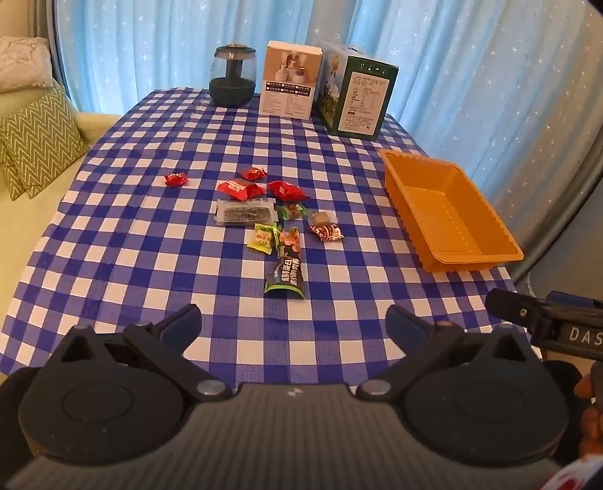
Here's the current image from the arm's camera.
Question: How much is the distance from the empty orange tray at x=448, y=215 to the spot at x=121, y=183, in cm? Digits only.
Answer: 61.9

Question: How far away does the green box at x=356, y=94 sit from the point where this was shot, in cm? Digits only.
Answer: 56.2

Question: Do you think the dark seaweed pack at x=244, y=212 or the blue checked tablecloth at x=112, y=264 is closer to the camera?
Answer: blue checked tablecloth

Question: Guess how far the empty orange tray at x=448, y=215 is from the lens. I need it in cm. Digits only.
Answer: 50.8

Question: Estimate the camera's range to the yellow-green candy at x=262, y=237. I need it in cm. Digits only.
Answer: 37.4

